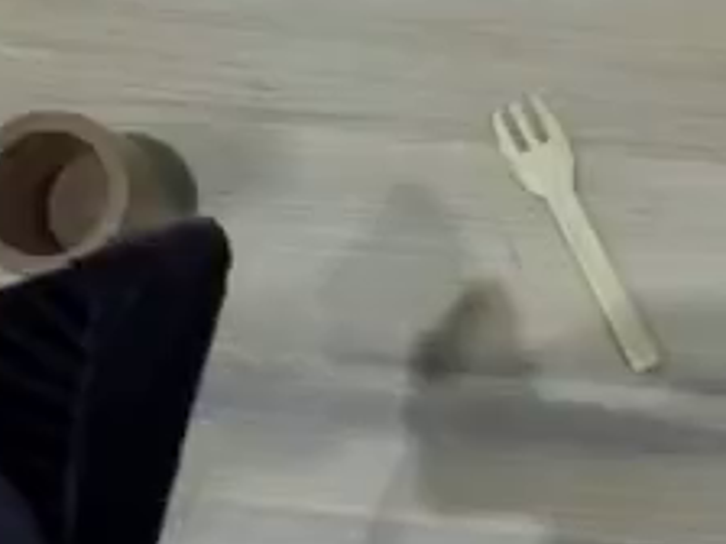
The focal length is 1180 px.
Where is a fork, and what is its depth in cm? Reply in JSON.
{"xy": [575, 228], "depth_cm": 45.0}
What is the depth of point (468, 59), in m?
0.465
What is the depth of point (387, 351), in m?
0.449
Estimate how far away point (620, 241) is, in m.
0.453
